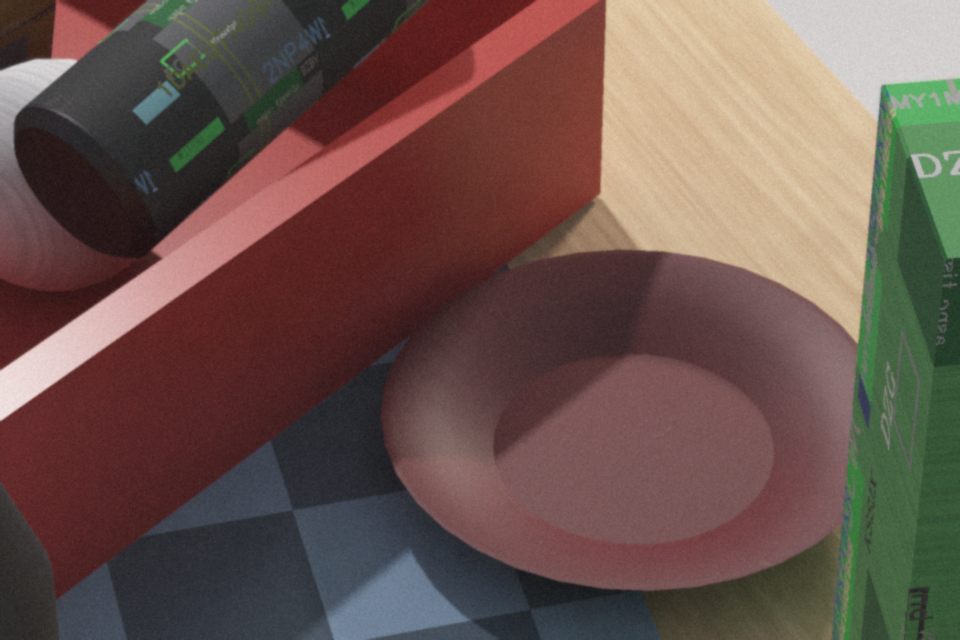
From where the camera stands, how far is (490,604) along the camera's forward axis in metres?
1.056

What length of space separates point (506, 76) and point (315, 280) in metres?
0.086

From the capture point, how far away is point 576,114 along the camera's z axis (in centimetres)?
115.9

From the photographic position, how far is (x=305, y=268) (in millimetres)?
1081

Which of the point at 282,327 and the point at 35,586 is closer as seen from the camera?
the point at 35,586

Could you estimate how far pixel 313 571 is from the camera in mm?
1065

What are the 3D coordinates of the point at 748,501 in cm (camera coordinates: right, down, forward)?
(7.5, 5.1, 108.1)

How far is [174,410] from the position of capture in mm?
1061

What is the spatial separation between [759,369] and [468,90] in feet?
0.381

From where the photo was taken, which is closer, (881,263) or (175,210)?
(881,263)

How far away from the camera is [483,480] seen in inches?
42.60

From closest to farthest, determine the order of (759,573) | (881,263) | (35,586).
(35,586) → (881,263) → (759,573)

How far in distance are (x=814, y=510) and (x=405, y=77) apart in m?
0.222

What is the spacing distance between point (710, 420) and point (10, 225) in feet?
0.681

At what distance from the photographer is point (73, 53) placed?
4.066ft

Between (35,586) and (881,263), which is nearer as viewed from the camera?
(35,586)

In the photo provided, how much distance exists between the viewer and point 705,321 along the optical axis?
1129 millimetres

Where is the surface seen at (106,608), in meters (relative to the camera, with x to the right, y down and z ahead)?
(-0.102, 0.078, 1.054)

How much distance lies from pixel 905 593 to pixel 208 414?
0.748ft

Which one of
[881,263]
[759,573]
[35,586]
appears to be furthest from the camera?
[759,573]

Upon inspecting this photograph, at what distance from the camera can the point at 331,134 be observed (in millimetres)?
1208

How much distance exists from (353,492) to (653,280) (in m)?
0.116

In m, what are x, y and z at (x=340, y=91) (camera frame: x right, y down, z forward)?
(-0.044, -0.072, 1.225)
